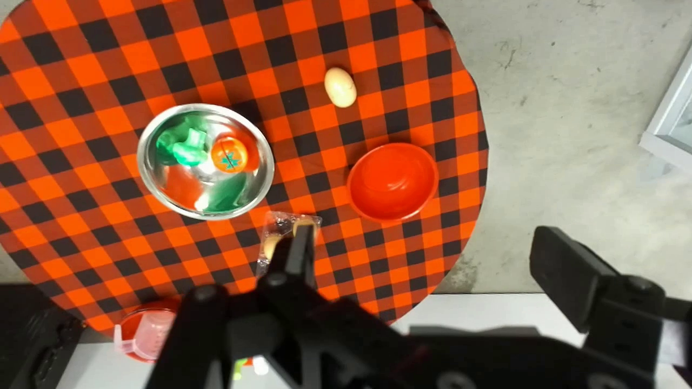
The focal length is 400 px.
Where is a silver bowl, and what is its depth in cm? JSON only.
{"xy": [210, 183], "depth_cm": 67.2}
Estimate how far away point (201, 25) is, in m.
0.571
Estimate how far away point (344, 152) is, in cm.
70.2
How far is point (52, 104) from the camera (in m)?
0.601
